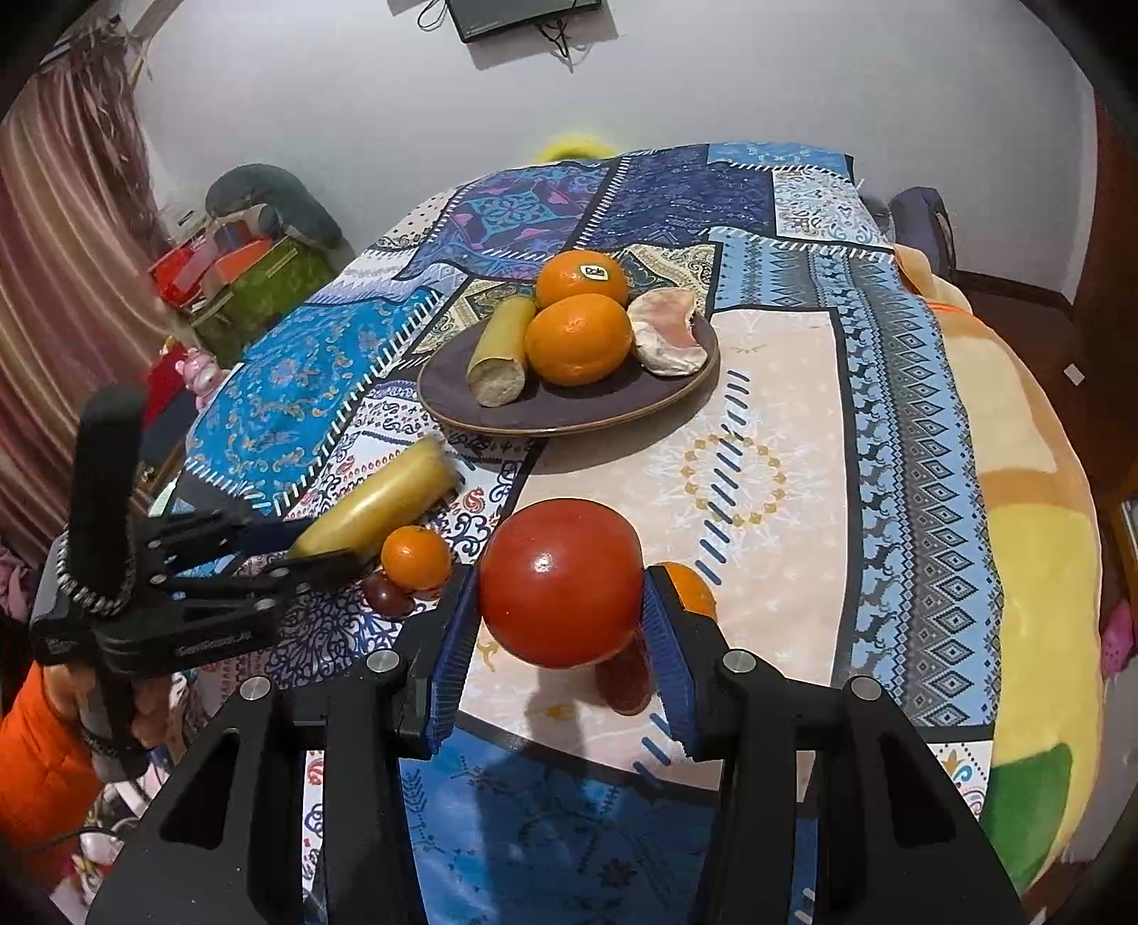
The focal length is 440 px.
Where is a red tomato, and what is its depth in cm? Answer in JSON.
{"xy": [562, 566], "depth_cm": 10.4}
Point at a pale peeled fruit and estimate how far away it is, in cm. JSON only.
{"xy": [669, 348], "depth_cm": 24.3}
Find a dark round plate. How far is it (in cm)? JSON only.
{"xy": [547, 409], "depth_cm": 25.4}
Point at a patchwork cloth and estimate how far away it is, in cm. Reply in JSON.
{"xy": [819, 489], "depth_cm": 18.8}
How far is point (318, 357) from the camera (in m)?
0.361
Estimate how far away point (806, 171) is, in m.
0.363
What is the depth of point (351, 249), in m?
1.423
